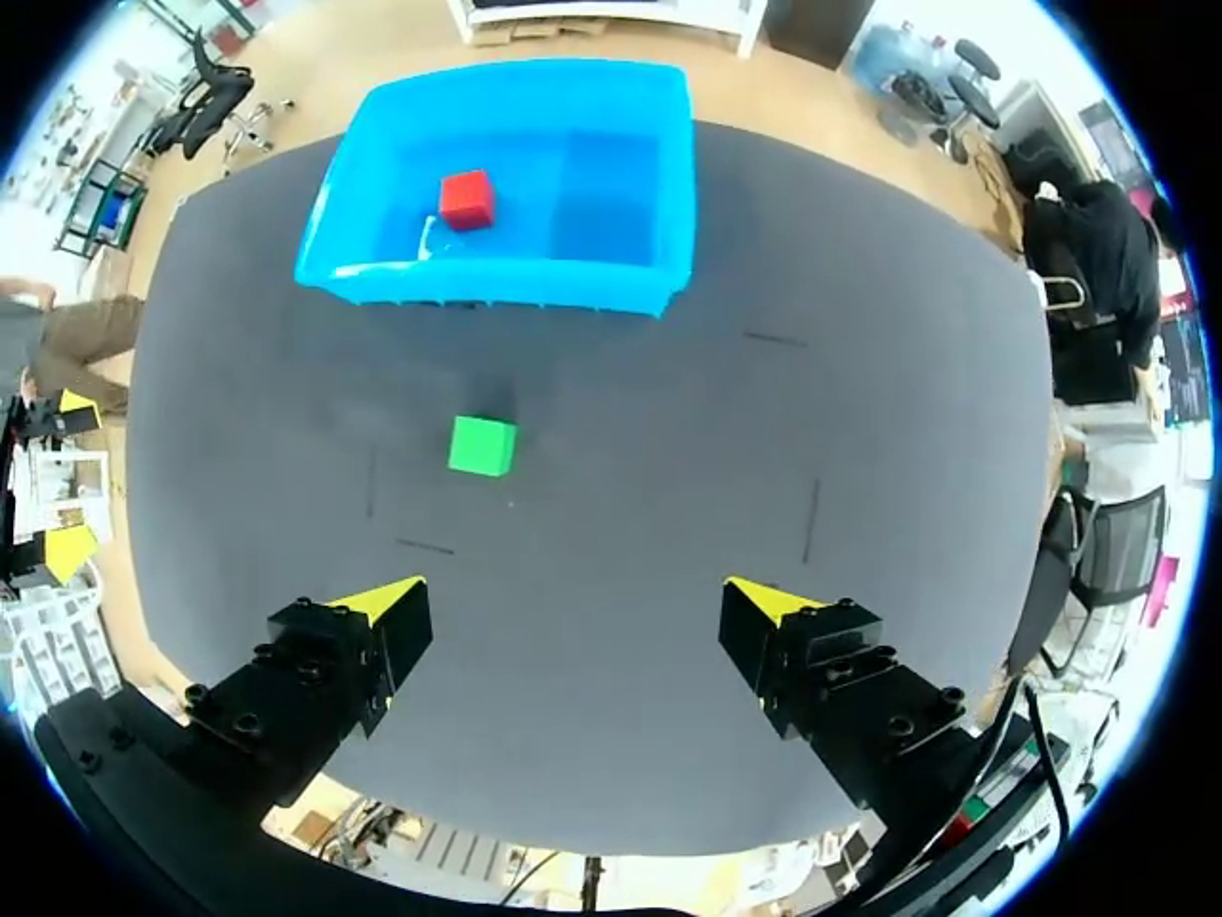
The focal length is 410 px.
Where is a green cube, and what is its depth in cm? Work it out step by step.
Position in the image: (482, 444)
Opposite edges: (478, 472), (486, 419)
Apparent span = √((486 − 478)² + (472 − 419)²) = 54 px
Physical span ≈ 3.0 cm
Depth = focal length × physical span / apparent span = 410 × 3.0 / 54 = 22.8 cm
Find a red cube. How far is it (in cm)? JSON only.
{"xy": [468, 209], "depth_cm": 21.6}
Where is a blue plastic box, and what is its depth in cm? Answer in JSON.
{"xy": [583, 144], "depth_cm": 23.8}
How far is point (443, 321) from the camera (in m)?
0.25
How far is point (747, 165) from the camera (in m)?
0.24
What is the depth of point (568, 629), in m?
0.25
